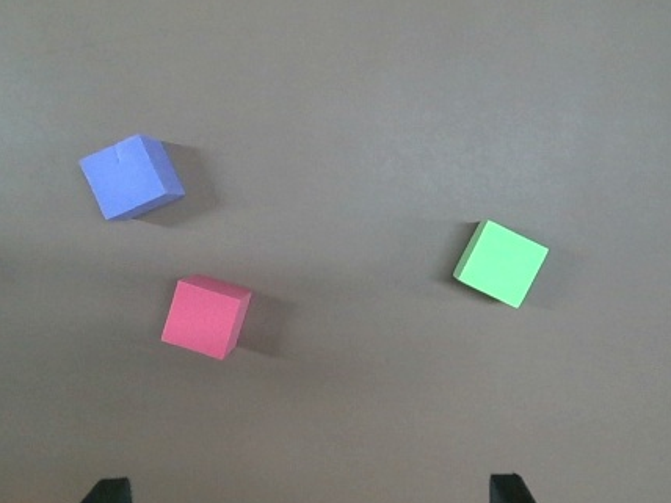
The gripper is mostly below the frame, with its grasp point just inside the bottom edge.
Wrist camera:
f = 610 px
Query: I need to point straight at the green block seen at (500, 260). How much left/right, how much up/down? [inches] Answer in JSON. Positive means right and down.
Result: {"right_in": 5.8, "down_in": -0.7}
Query: I need to point straight at the blue cube seen at (132, 174). How much left/right, how much up/down? [inches] Answer in JSON. Use signs: + is right and down.
Result: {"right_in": -7.3, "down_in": -3.7}
Query: Is the pink block seen at (209, 311) less than 40in from where the fingers end? Answer in JSON.
Result: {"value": true}
